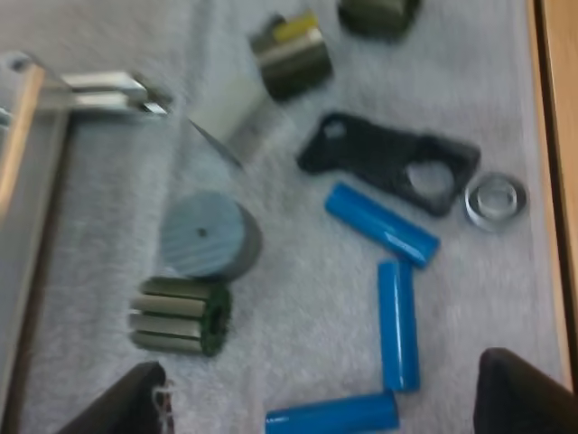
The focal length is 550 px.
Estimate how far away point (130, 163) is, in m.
0.344
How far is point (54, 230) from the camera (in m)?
0.343
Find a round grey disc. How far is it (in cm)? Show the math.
Pixel: (209, 235)
Endpoints: (160, 232), (260, 238)
Apparent size = sqrt((260 - 160)**2 + (238 - 232)**2) = 100 px
Actual size ~ 5.3 cm
Depth = focal length * actual size / apparent size = 550 * 5.3 / 100 = 29.1 cm
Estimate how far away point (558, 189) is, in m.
0.277
